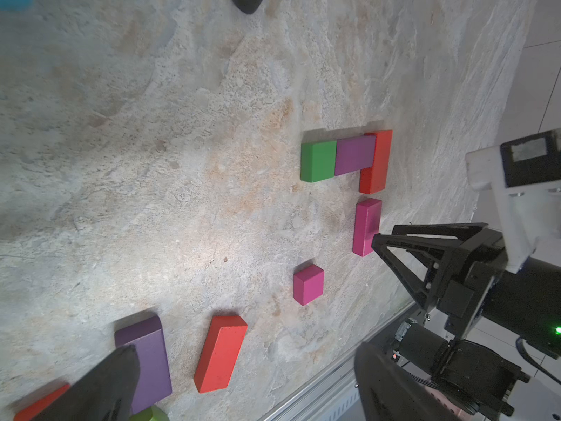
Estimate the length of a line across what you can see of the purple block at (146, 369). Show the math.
Actual span ~ 6.0 cm
Opposite edges: (135, 323), (155, 402)
Apparent span = sqrt((155 - 135)**2 + (402 - 323)**2) = 81 px
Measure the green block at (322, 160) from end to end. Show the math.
Actual span ~ 3.1 cm
Opposite edges: (300, 160), (335, 161)
Apparent span = sqrt((335 - 300)**2 + (161 - 160)**2) = 35 px
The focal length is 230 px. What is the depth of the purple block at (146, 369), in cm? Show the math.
Depth = focal length * actual span / apparent span = 230 * 6.0 / 81 = 17.0 cm
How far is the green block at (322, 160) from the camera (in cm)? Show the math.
Depth = focal length * actual span / apparent span = 230 * 3.1 / 35 = 20.4 cm
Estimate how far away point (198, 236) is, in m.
0.172
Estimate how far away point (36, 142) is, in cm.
11.3
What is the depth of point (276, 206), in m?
0.206
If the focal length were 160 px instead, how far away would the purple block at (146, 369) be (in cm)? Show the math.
Depth = focal length * actual span / apparent span = 160 * 6.0 / 81 = 11.9 cm
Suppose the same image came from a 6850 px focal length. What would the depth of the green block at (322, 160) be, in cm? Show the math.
Depth = focal length * actual span / apparent span = 6850 * 3.1 / 35 = 606.7 cm
